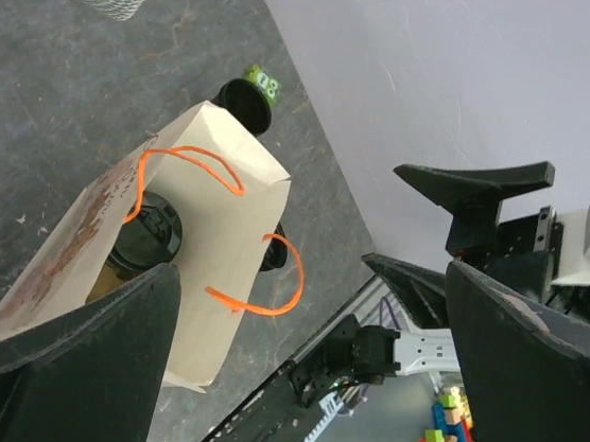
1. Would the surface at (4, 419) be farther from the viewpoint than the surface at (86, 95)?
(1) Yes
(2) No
(2)
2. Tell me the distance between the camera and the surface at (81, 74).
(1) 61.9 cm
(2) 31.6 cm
(1)
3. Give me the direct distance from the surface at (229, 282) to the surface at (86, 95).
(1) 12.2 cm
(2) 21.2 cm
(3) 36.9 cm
(3)
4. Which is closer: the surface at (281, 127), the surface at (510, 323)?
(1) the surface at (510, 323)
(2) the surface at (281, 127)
(1)
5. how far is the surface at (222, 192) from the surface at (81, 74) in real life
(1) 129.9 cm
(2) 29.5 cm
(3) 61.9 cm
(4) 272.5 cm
(2)
